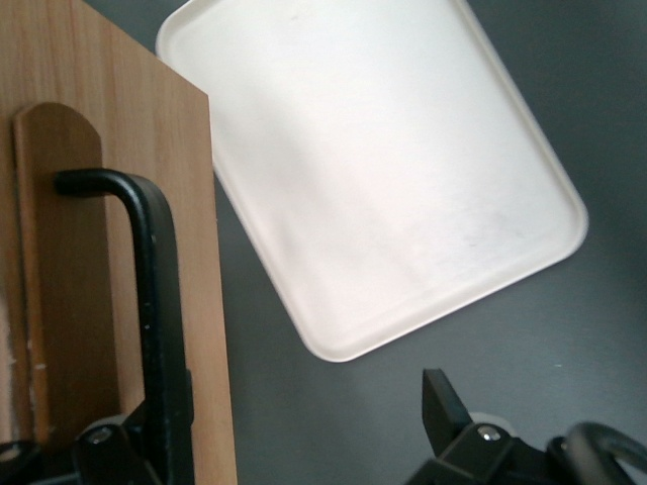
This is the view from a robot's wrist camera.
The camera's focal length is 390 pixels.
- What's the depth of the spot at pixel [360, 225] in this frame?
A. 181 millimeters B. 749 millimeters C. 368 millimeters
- C.
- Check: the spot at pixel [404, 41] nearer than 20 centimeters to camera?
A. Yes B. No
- B.
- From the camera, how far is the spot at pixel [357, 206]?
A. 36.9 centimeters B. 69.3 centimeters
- A.
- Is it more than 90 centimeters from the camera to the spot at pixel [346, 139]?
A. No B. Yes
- A.
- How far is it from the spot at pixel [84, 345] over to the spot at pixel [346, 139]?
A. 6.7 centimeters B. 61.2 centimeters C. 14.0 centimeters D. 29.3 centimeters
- D.
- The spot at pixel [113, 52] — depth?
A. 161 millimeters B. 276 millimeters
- A.
